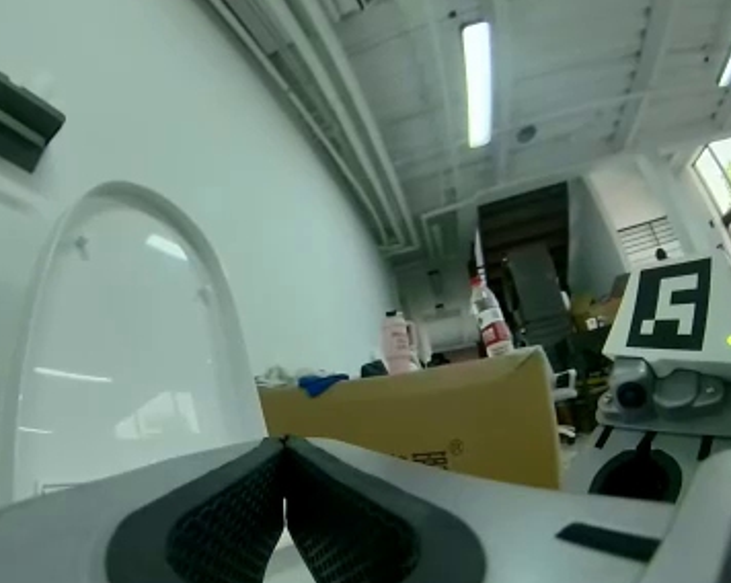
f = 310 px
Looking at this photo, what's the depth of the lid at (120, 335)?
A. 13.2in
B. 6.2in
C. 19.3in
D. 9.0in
A
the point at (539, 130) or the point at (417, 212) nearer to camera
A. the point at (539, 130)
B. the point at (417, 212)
A
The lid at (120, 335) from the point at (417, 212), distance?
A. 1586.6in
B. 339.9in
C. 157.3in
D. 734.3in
C
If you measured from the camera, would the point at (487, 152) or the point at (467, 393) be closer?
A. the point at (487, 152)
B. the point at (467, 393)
B
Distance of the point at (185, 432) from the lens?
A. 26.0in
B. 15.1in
B
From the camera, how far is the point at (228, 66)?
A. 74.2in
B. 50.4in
B
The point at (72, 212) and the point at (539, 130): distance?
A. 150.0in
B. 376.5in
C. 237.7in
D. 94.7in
A
